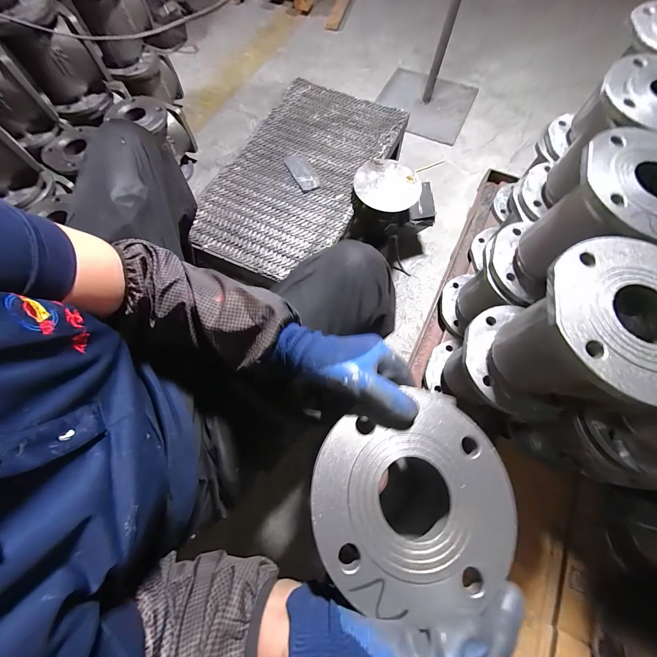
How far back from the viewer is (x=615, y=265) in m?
0.29

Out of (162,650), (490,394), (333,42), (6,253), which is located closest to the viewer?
(6,253)

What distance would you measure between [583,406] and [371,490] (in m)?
0.36

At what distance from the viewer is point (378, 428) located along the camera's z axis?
0.851 ft

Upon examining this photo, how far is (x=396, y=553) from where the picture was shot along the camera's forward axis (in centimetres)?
22.7

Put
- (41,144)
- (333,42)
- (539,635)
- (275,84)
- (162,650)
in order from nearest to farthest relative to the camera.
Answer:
(162,650), (539,635), (41,144), (275,84), (333,42)

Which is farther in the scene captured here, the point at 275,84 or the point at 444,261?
the point at 275,84

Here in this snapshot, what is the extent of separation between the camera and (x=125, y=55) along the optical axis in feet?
2.59

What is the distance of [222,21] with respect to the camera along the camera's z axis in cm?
126.2

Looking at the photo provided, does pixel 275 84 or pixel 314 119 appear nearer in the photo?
pixel 314 119

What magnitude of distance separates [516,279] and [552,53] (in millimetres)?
1418

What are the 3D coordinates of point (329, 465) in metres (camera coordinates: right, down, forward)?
(0.001, 0.123, 0.248)

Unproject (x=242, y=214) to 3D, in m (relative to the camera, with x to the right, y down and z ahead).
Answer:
(-0.218, -0.288, 0.702)

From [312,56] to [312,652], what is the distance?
1.77 m

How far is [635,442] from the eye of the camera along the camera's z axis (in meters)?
0.39

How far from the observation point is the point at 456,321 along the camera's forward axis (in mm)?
677

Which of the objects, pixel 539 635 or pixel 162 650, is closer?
pixel 162 650

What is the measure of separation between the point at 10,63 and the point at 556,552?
5.206ft

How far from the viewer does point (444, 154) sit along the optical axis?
3.437 feet

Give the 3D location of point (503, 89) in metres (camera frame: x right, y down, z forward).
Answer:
(0.761, -1.040, 1.201)

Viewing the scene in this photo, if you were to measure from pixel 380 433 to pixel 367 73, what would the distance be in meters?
1.52

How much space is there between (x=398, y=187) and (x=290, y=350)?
1.975 ft

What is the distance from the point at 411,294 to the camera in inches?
33.53
